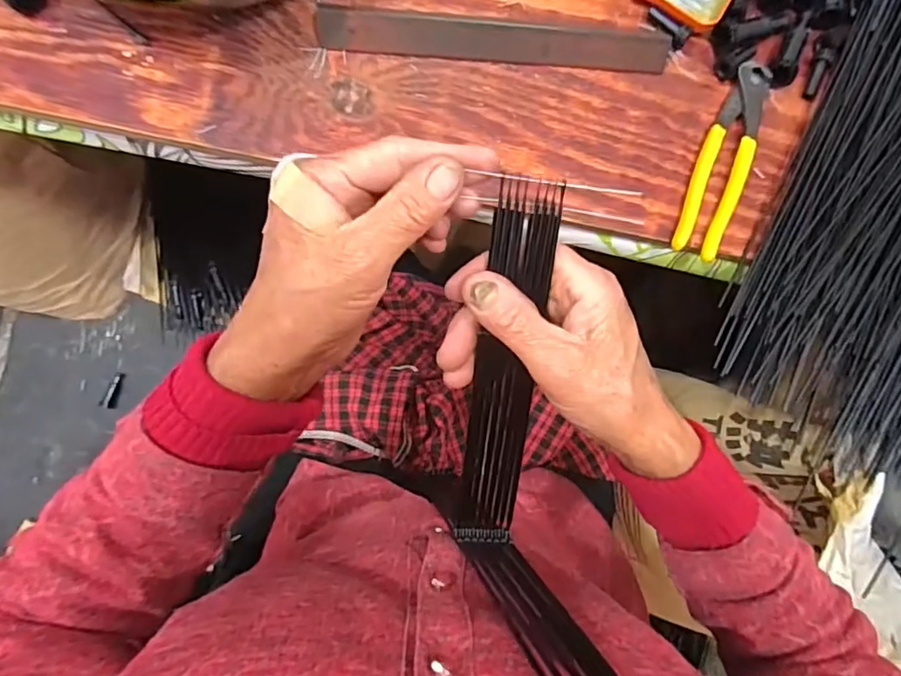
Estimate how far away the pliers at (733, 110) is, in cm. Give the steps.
Edge pixels: (752, 60), (680, 251)
Real size parallel to the image plane ≈ 16.5 cm
Apparent size = √((752 − 680)² + (251 − 60)²) = 204 px
Focal length ≈ 550 px
Distance from the camera = focal length × real size ÷ apparent size = 550 × 16.5 ÷ 204 = 44.5 cm
